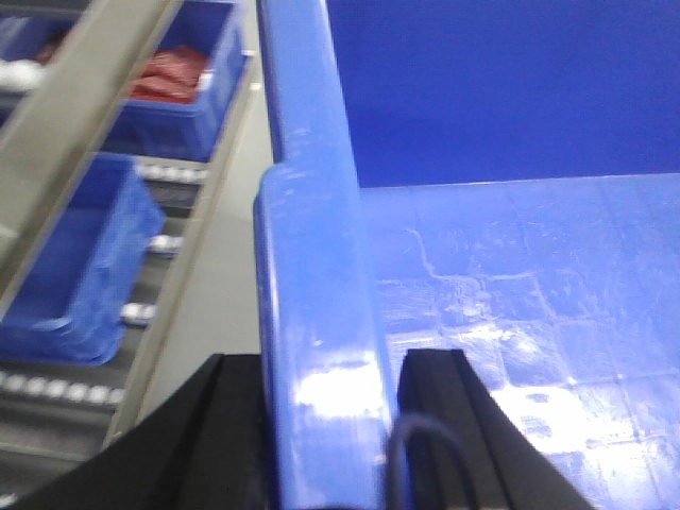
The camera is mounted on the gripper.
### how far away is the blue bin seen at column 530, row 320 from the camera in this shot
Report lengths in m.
I'd estimate 0.287 m.

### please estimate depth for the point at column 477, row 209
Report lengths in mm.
About 315 mm from the camera.

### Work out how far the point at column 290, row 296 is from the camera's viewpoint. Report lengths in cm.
Around 10.6 cm.

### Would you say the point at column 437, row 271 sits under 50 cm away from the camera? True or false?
True.

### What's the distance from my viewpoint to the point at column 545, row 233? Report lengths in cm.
The point at column 545, row 233 sits about 31.1 cm away.

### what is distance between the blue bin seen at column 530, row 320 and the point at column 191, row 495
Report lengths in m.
Best guess: 0.253 m.

